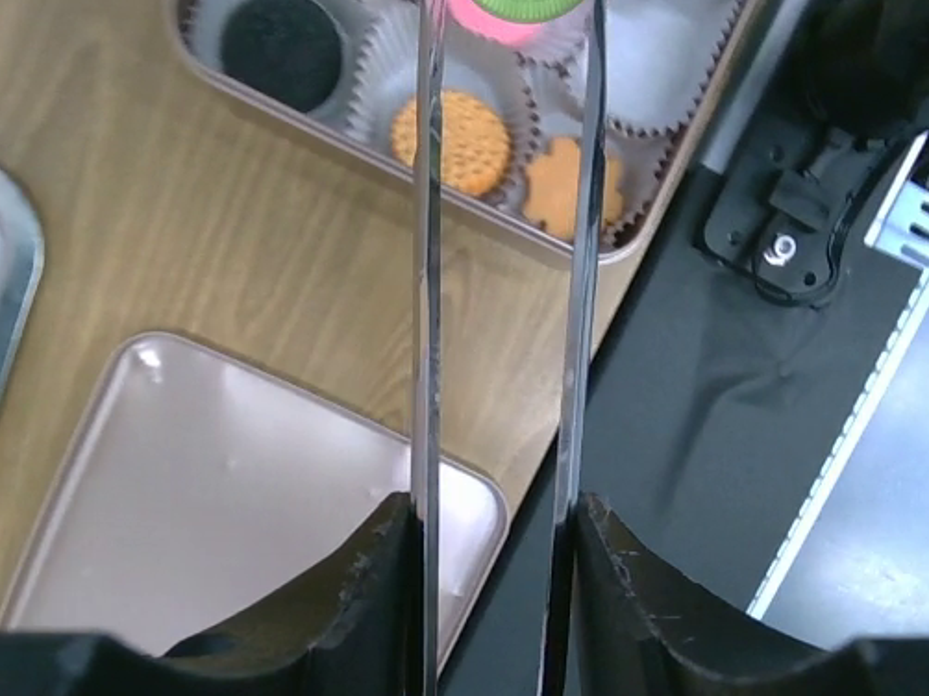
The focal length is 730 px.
Sweeping your eyes across from the right edge, would the black cookie @ (280, 39) be seen before or after the midpoint?
Options: before | after
after
Reading this image like a line of English text, which would you reach first, the black cookie @ (280, 39) or the orange cookie @ (478, 145)?
Options: the orange cookie | the black cookie
the black cookie
If this photo were rotated 180 degrees, which would then sit nearer the bottom edge, the orange cookie @ (478, 145) or the black cookie @ (280, 39)?
Options: the orange cookie | the black cookie
the black cookie
